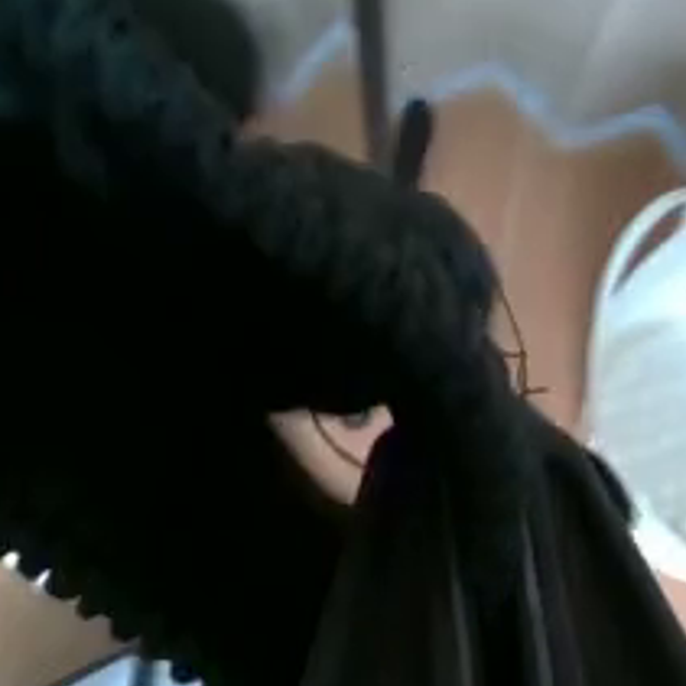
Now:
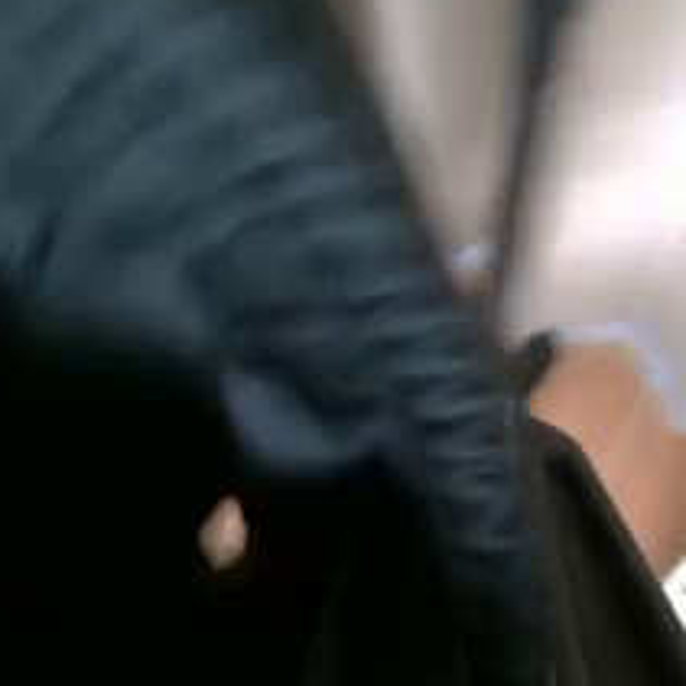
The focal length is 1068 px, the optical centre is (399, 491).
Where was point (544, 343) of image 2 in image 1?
[419, 112]
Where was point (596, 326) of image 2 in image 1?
[460, 76]
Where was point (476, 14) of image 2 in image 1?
out of view
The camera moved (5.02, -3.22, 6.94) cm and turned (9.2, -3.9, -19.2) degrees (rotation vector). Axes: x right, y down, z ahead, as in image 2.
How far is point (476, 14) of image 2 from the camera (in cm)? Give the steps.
Match in image 1: out of view, so can't triangulate
Estimated depth ≈ 86.0 cm
